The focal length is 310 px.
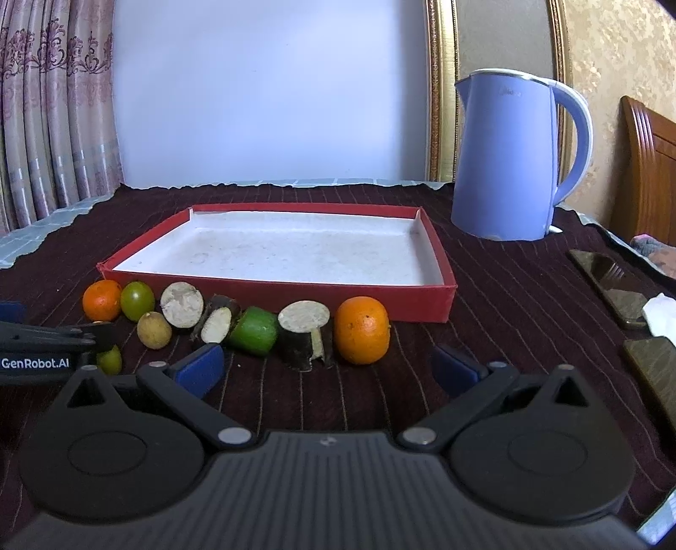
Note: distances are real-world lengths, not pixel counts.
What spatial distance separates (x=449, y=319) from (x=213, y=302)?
17.4cm

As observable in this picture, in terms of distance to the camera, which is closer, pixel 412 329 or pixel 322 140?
pixel 412 329

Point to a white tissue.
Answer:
(661, 315)

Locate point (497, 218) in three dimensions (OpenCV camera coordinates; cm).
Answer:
(21.4, -6.4, 35.6)

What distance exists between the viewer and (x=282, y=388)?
0.573 ft

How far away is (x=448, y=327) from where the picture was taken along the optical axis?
22.2 cm

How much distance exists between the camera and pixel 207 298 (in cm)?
24.0

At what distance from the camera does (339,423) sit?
0.149 meters

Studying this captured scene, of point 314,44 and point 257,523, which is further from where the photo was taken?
point 314,44

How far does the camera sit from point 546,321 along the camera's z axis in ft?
0.704

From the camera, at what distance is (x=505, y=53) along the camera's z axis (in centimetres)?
57.1

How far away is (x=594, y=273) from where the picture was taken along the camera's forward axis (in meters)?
0.273

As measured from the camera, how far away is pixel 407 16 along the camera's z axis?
0.660 meters

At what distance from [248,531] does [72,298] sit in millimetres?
351

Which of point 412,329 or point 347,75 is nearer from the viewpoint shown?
point 412,329

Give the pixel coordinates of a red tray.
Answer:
[296,296]

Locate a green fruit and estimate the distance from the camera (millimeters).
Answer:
(136, 300), 223 millimeters

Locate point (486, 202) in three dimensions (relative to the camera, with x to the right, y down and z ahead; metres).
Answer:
(0.202, -0.085, 0.360)

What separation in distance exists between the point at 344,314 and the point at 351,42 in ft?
2.875

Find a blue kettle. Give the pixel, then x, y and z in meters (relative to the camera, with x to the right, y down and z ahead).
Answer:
(513,157), at (0.228, -0.139, 0.324)

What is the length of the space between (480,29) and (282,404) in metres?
0.897
